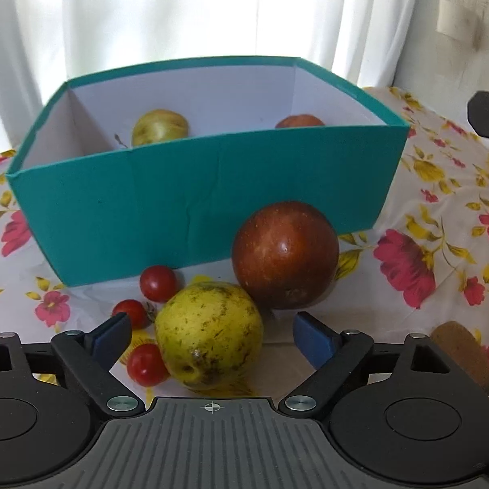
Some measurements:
1. If a sorter got both items wrong, which would it have put in the 'small' bin: the speckled yellow fruit near (209, 329) or the teal box near (108, 210)?
the teal box
2. To centre the red fruit near (146, 368) by extending the frame, which side should I extend, right or left?
left
3. To centre the red fruit near (146, 368) in the frame, would a right or left pan of the camera help?
left
